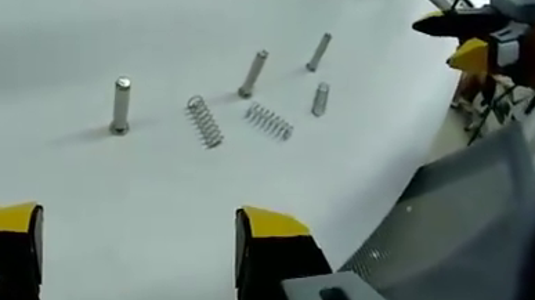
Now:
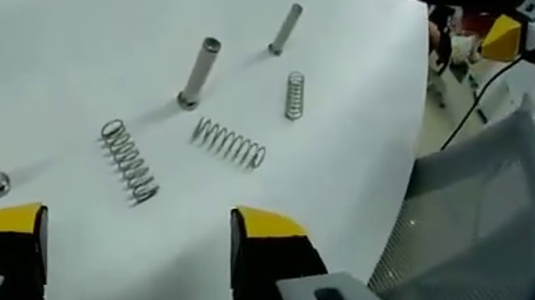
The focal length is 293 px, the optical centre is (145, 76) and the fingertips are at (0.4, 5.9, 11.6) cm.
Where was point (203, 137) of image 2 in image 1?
[253, 116]
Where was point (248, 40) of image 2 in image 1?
[292, 56]
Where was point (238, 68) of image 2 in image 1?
[281, 76]
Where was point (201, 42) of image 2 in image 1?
[255, 53]
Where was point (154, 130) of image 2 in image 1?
[218, 109]
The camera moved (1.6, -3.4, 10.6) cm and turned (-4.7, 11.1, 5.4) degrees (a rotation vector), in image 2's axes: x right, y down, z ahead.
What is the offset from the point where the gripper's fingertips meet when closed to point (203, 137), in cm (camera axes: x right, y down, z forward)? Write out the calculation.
In image 1: (253, 116)
Lens distortion: small
With the camera's turn undone = (253, 116) rotated by (4.7, -11.1, -5.4) degrees = (194, 83)
Disparity in y = 83 - 137 = -54 px
Pixels from centre = 83 - 76 = 7 px
Depth = (focal length * move down - pixels from centre * move ahead) / disparity = (293 * (-3.4) - 7 * 10.6) / (-54) = (-996.2 - 74.2) / (-54) = -1070.4 / (-54) = 19.8 cm
Right of the camera: about 4.1 cm
Down from the camera: about 4.2 cm
From the fingertips = (right, down, depth) - fingertips = (4.1, 4.2, 19.8) - (0.4, 5.9, 11.6) = (3.7, -1.7, 8.2) cm
Between the fingers? no
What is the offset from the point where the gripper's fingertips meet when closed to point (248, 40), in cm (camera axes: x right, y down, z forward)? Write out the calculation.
In image 1: (292, 56)
Lens distortion: too large to triangulate
Estimated depth: about 29.5 cm
Right of the camera: about 10.9 cm
Down from the camera: about -3.8 cm
From the fingertips = (right, down, depth) - fingertips = (10.9, -3.8, 29.5) - (0.4, 5.9, 11.6) = (10.5, -9.7, 17.9) cm
Between the fingers? no
